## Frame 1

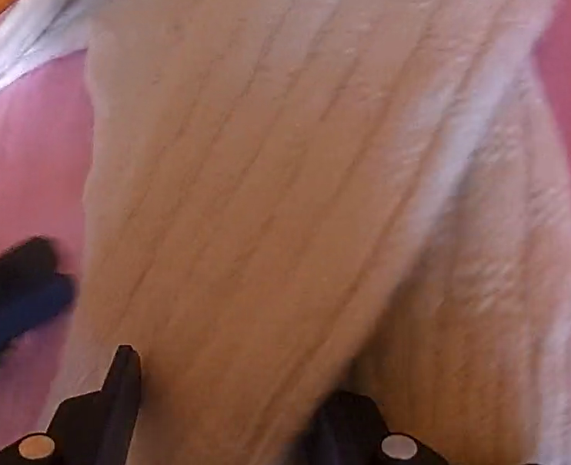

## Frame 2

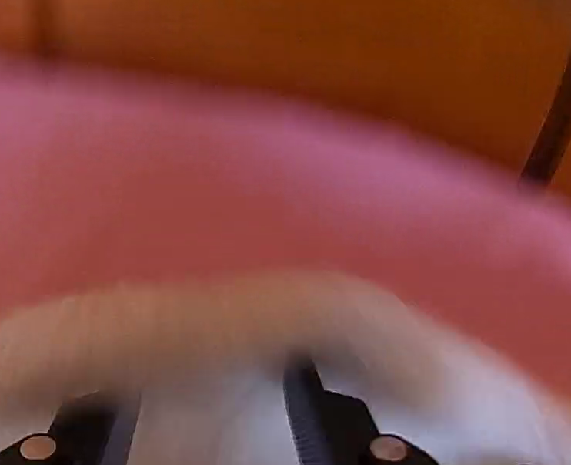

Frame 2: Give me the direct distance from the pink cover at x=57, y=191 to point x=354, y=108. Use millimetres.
179 mm
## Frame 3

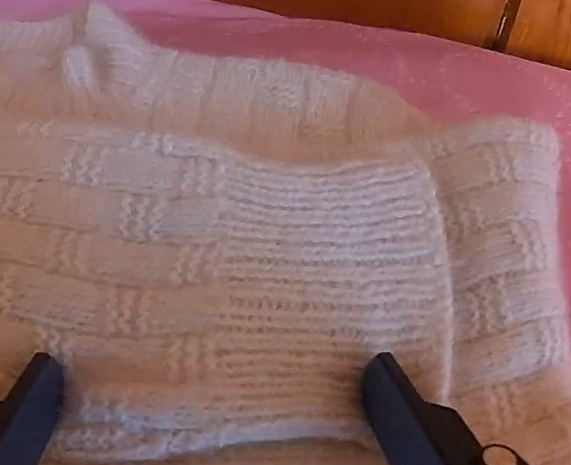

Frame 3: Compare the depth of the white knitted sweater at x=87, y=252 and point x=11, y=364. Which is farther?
the white knitted sweater at x=87, y=252
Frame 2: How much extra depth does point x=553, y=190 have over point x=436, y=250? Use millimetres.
36 mm
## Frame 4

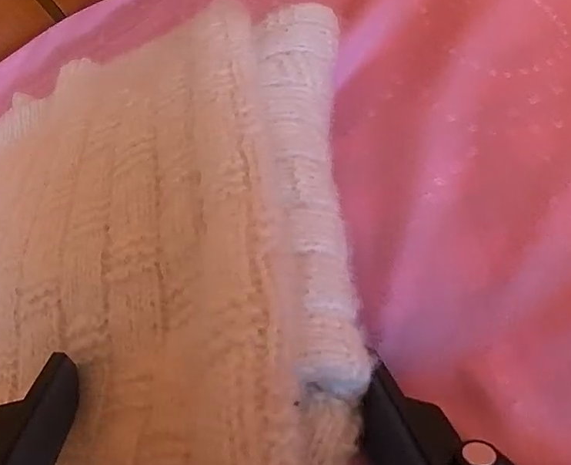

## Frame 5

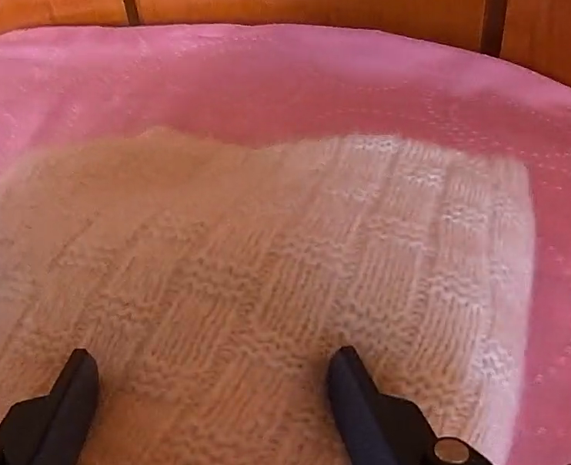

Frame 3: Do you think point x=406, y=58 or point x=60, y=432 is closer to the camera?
point x=60, y=432
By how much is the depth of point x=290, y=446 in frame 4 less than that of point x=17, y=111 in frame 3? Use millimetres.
78 mm
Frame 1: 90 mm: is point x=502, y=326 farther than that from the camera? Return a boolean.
true
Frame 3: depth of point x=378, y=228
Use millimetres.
139 mm
